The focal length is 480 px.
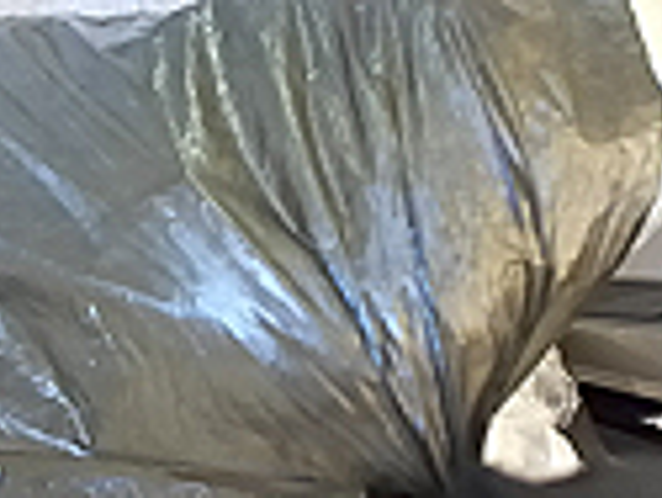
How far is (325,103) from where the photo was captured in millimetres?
135

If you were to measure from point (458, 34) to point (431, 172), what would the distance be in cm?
4.0

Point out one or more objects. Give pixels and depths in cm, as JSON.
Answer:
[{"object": "trash bag", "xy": [262, 267], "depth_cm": 12.7}]

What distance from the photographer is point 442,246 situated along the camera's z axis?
123 mm

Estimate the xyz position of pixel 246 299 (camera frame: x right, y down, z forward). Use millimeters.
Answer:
(-23, 13, 127)

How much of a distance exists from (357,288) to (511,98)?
67 mm

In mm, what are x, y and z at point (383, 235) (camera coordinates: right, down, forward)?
(14, -3, 126)

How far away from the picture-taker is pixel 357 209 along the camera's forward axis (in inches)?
5.03

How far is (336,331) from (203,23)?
0.102m

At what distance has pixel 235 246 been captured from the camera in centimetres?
13.0

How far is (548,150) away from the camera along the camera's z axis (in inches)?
5.19

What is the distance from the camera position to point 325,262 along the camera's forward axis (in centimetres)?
12.7

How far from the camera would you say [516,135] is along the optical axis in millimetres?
131

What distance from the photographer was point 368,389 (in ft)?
0.391

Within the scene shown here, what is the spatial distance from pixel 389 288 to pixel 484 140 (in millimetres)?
48
